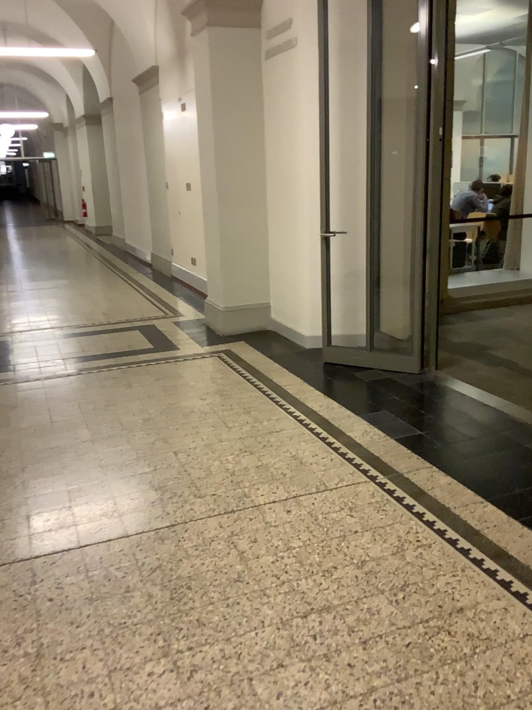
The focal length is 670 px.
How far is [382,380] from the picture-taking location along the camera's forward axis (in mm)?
4914

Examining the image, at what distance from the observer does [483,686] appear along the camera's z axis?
6.72 feet

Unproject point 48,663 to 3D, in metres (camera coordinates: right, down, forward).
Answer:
(-0.71, 1.00, 2.20)

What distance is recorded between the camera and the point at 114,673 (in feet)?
7.06

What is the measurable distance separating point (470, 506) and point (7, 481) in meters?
2.33

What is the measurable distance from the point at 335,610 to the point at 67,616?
0.96m

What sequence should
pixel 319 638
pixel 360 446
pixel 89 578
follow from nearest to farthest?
pixel 319 638 < pixel 89 578 < pixel 360 446

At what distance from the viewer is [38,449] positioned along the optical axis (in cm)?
389

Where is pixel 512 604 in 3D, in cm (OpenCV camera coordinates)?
(87, 88, 240)

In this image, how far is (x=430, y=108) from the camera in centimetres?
458

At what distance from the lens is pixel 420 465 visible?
352cm

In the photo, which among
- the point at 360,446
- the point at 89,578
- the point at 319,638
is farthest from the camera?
the point at 360,446

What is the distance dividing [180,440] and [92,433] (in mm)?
566

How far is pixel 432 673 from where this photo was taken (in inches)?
82.9

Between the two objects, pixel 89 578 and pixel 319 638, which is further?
pixel 89 578

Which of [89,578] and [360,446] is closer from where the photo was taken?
[89,578]

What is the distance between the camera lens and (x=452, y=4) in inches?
175

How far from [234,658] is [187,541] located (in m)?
0.75

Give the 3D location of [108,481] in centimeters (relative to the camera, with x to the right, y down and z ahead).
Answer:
(-81, 65, 346)

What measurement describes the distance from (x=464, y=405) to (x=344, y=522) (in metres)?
1.68

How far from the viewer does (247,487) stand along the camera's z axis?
3.37 meters

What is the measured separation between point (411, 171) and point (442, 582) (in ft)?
10.4
